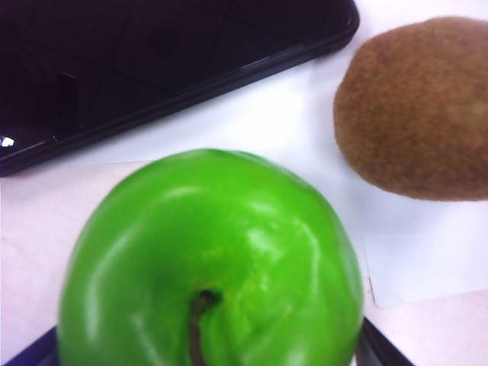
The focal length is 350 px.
Project the centers of the black phone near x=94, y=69 and the brown fuzzy kiwi onto the image's horizontal axis. Which end of the resulting interval, left or right, comes from the brown fuzzy kiwi? -> right
In a 1x2 grid whose cells are indexed by increasing x, which cell contains the brown fuzzy kiwi, column 0 or column 1? -> column 1
Does the black phone miss out on being the less distant of it and the brown fuzzy kiwi from the lens? -> yes
Does the black phone fail to be farther from the camera than the brown fuzzy kiwi? -> no
